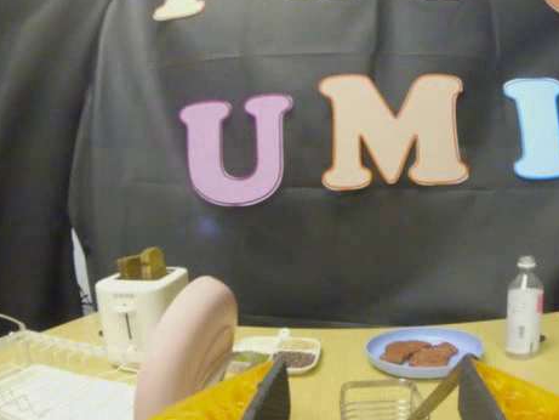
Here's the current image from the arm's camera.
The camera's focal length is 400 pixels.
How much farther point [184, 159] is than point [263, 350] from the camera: 0.335 metres.
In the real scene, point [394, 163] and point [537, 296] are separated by 0.536 metres, point to point.
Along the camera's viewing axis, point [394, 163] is 0.966 metres out.
